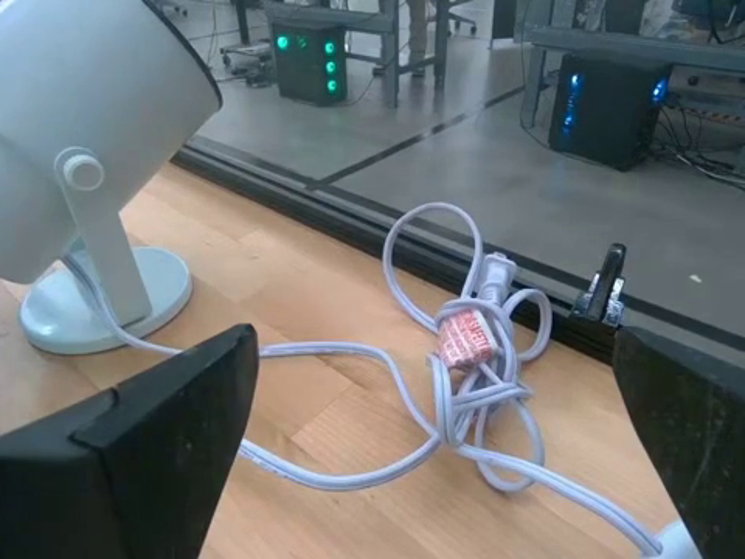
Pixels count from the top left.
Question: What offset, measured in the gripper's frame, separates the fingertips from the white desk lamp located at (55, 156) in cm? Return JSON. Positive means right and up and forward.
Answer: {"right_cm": -17.1, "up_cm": 2.8, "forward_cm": 15.0}

